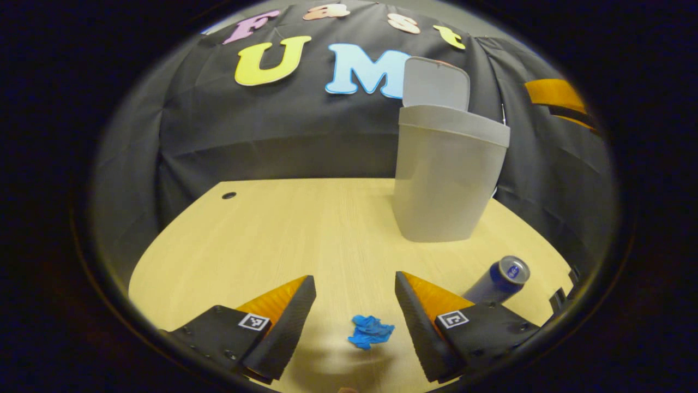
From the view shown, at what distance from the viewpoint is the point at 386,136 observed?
2.106 ft

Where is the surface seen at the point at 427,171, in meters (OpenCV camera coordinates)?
(0.134, -0.059, 0.278)

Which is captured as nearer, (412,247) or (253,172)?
(412,247)

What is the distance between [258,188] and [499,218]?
91.5 cm

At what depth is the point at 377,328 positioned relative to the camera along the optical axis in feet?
0.561

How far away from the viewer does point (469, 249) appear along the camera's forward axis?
0.327 metres

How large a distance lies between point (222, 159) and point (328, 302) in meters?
0.770

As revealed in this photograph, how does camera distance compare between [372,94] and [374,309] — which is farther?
[372,94]

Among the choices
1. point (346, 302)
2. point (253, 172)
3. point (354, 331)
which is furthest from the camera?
point (253, 172)

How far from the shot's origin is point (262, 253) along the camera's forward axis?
1.031ft

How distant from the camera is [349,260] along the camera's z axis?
0.315 meters

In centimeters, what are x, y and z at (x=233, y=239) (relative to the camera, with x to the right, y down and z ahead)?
(-27.8, 10.3, 33.9)

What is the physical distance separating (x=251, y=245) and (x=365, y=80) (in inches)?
28.62

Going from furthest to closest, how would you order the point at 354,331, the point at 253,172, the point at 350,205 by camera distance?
the point at 253,172 > the point at 350,205 > the point at 354,331

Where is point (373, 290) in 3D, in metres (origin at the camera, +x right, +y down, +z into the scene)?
(0.039, 0.165, 0.249)

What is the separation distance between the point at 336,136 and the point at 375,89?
0.277 metres

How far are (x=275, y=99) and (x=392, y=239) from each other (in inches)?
27.08

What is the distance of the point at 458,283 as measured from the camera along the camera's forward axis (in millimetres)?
246

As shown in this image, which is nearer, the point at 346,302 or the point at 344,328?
the point at 344,328

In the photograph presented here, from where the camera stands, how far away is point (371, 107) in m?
0.580

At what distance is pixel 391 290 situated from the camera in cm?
24.9

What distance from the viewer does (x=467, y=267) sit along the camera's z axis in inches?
10.98

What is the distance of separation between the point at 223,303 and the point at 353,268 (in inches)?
9.90
